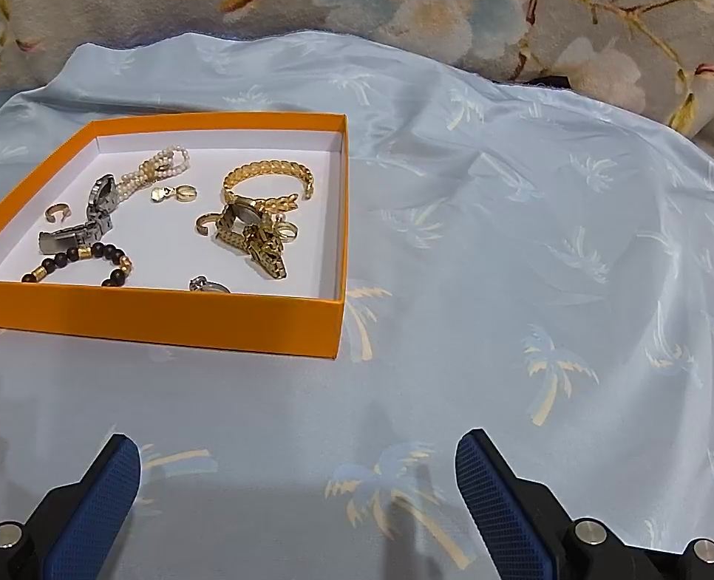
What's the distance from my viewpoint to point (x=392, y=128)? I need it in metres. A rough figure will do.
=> It's 0.35 m away.
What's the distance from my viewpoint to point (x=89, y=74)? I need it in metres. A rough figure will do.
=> It's 0.36 m away.
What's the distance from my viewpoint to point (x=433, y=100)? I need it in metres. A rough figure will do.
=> It's 0.35 m away.
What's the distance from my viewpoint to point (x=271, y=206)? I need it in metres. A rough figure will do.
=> It's 0.27 m away.
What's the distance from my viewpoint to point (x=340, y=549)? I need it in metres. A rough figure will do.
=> It's 0.13 m away.
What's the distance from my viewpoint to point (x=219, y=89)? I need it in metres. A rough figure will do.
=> It's 0.35 m away.
